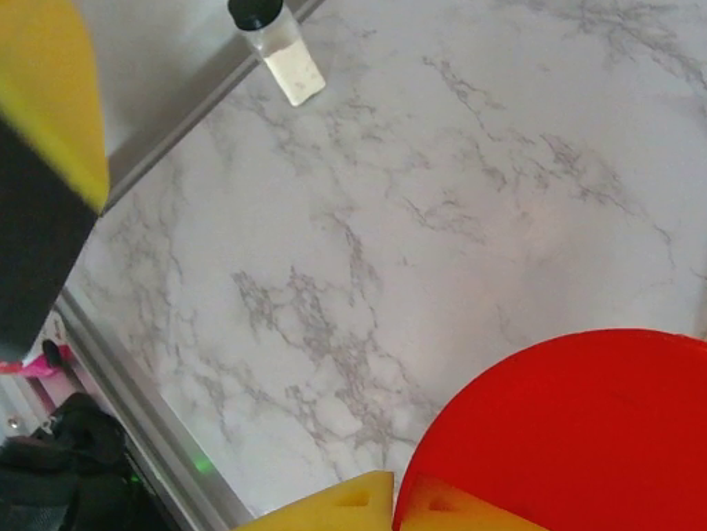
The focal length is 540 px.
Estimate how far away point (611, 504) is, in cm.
10.1
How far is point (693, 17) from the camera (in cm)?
44.5
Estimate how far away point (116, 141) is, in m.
0.578
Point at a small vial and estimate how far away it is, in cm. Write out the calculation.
Location: (263, 19)
Opposite edges: (258, 53), (298, 25)
Apparent size = √((298 − 258)² + (53 − 25)²) = 49 px
Real size ≈ 4.0 cm
Depth = focal length × real size / apparent size = 540 × 4.0 / 49 = 44.1 cm
